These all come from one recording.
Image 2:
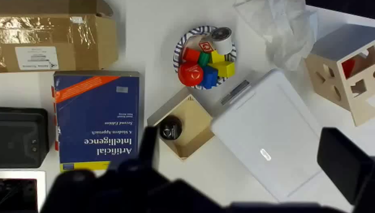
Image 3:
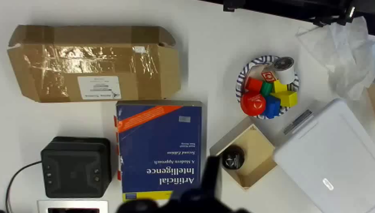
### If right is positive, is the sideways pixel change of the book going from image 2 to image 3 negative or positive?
positive

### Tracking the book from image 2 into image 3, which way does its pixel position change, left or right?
right

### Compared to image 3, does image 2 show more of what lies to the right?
yes

